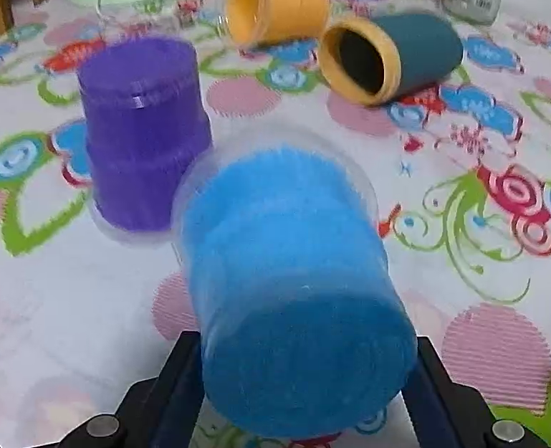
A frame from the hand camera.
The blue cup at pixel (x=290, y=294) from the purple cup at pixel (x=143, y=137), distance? approx 116 mm
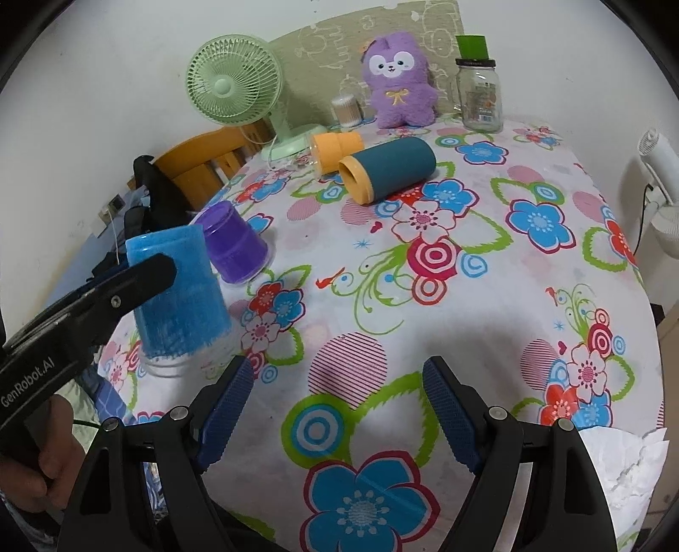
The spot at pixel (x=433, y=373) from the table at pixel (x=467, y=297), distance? approx 106 mm
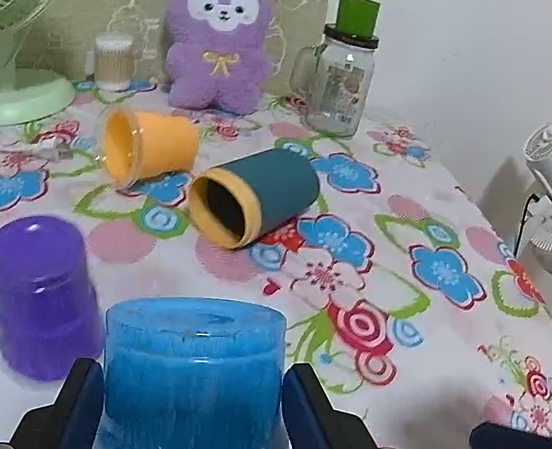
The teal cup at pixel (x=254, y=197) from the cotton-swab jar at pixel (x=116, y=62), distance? approx 366 mm
